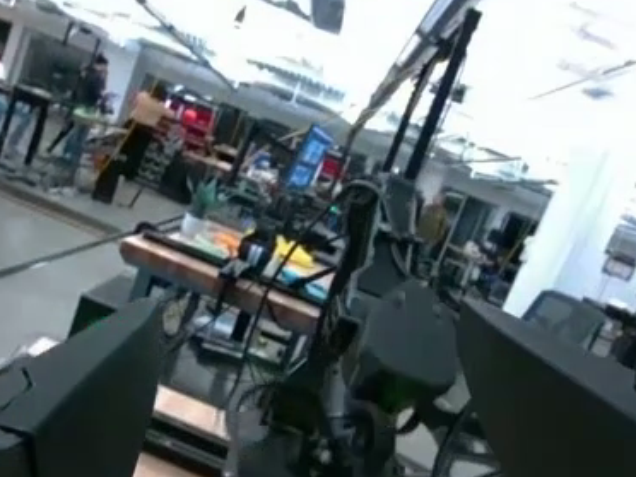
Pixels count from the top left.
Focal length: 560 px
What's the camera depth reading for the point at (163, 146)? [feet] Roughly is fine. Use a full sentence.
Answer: Along the camera's viewing axis, the point at (163, 146) is 18 feet out.
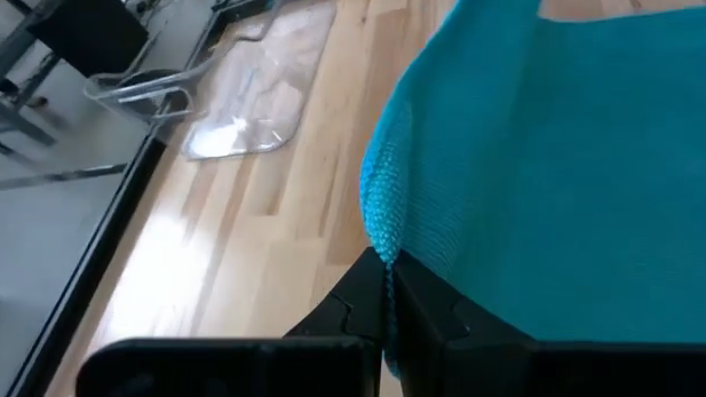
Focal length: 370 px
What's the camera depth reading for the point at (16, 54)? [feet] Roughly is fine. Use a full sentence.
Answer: Along the camera's viewing axis, the point at (16, 54) is 8 feet out.
